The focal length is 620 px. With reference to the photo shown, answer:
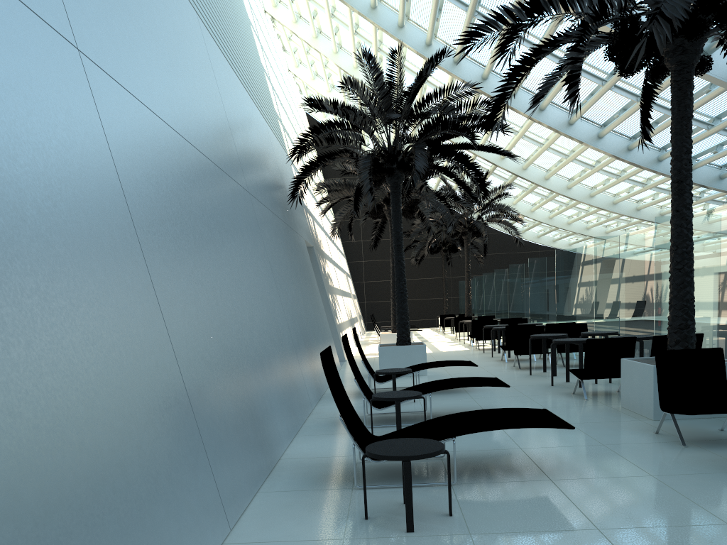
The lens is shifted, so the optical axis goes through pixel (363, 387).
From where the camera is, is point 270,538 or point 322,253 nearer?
point 270,538

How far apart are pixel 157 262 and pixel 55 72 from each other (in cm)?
125

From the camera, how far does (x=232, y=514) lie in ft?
14.5

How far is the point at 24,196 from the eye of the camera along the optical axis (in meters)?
2.80

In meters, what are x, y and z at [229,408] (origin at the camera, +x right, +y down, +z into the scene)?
(-1.09, 0.17, 5.06)

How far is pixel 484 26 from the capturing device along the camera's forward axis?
283 inches

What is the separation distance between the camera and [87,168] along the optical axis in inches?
140

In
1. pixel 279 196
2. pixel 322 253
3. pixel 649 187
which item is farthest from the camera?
pixel 649 187

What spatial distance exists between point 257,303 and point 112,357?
4185 millimetres

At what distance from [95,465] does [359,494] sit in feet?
8.43

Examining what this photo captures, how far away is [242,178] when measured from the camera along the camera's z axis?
341 inches

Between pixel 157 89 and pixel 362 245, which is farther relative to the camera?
pixel 362 245

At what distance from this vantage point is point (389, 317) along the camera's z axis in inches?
1491

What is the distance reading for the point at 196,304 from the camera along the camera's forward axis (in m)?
4.93

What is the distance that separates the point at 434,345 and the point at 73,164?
18.8 metres

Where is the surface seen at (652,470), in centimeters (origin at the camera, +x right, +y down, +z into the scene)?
(244, 70, 524)

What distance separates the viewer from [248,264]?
746cm

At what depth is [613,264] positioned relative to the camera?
1252 centimetres

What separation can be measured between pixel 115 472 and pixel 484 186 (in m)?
11.2

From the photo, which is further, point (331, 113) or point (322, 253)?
point (322, 253)

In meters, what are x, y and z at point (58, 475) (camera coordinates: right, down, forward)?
(-1.22, 0.35, 2.48)

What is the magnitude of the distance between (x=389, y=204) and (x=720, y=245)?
35.3ft

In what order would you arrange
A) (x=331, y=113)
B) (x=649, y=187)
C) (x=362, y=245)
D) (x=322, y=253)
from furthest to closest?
1. (x=362, y=245)
2. (x=649, y=187)
3. (x=322, y=253)
4. (x=331, y=113)
